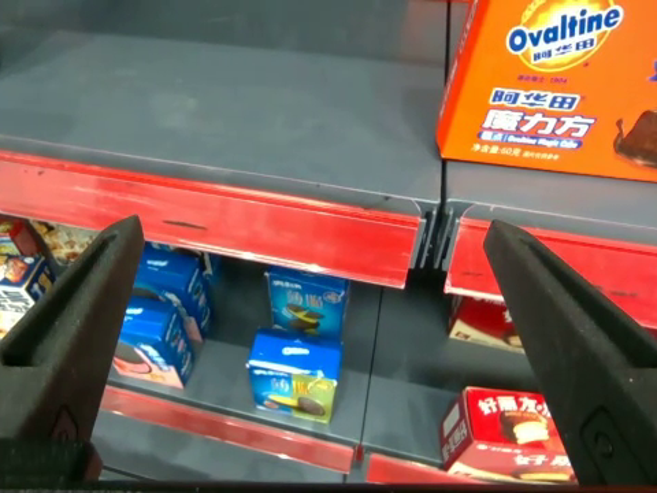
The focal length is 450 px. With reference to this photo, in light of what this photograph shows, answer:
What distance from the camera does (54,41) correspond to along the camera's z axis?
33.1 centimetres

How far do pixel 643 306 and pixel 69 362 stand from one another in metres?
0.262

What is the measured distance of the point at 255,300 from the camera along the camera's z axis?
64.6cm

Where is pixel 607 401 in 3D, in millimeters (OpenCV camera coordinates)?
(48, 27, 82)

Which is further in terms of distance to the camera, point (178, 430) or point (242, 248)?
point (178, 430)

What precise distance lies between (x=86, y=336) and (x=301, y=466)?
59.5 cm

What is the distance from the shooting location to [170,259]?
509 millimetres

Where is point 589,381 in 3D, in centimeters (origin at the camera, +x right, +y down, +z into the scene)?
(4.7, 2.5, 8.7)

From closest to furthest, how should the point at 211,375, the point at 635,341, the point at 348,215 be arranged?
the point at 635,341 → the point at 348,215 → the point at 211,375

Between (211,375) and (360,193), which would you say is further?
(211,375)

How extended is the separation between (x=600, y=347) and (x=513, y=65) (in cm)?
16.1

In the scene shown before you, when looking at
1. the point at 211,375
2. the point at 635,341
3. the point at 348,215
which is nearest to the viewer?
the point at 635,341

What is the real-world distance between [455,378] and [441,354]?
0.036m

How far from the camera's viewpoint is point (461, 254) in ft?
0.797

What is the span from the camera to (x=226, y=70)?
0.311 meters

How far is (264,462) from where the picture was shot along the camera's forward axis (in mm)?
609

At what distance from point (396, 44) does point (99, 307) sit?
31.3cm

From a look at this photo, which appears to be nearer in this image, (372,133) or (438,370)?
(372,133)

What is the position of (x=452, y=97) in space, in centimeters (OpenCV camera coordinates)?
(6.1, -7.4, 22.9)

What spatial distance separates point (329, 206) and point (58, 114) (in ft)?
0.618

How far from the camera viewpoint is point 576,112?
224mm

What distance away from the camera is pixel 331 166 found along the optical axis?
0.820ft

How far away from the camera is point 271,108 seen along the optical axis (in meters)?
0.282
